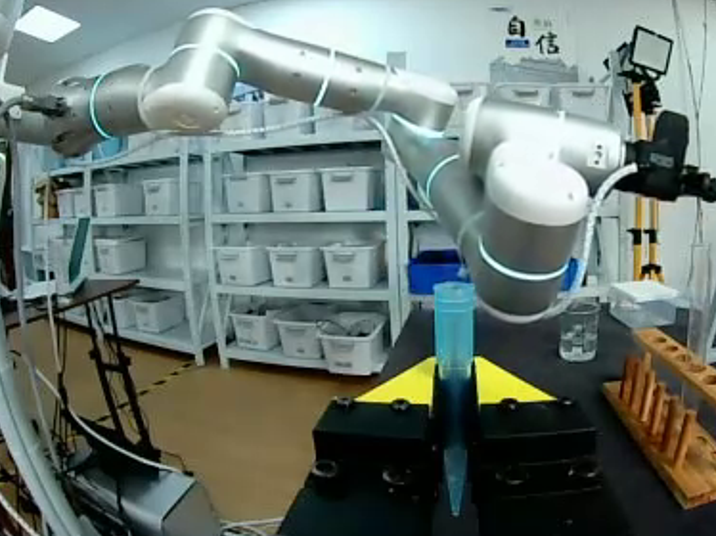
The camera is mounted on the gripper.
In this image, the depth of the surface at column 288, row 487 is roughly 4.5 feet.
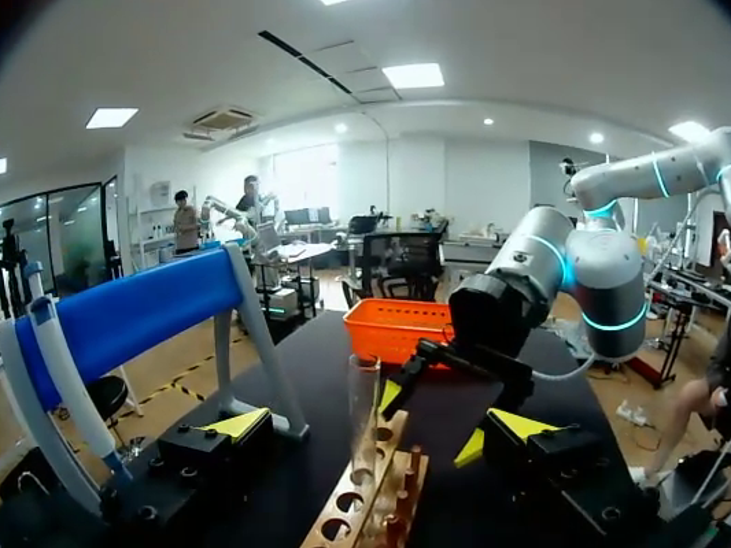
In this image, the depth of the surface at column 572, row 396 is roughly 1.3 feet.
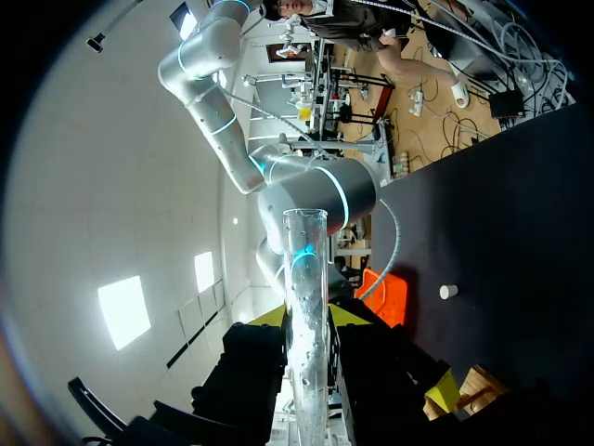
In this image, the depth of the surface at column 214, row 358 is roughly 9.0 feet.
